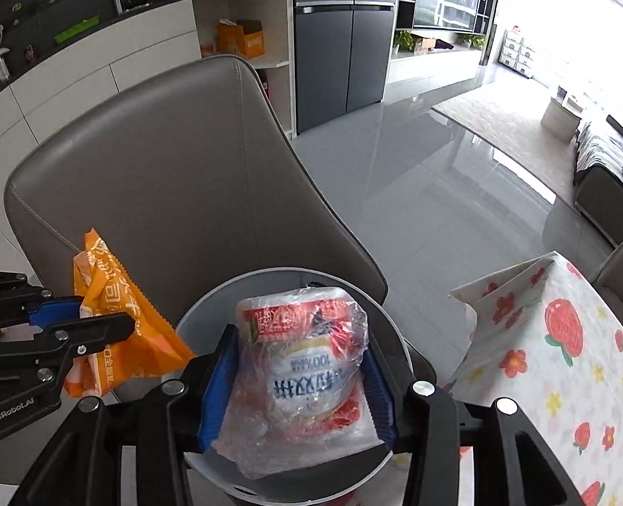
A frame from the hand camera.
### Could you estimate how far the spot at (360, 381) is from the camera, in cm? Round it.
10cm

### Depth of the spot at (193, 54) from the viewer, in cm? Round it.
108cm

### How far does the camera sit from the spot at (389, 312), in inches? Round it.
43in

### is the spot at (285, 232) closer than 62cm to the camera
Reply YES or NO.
YES

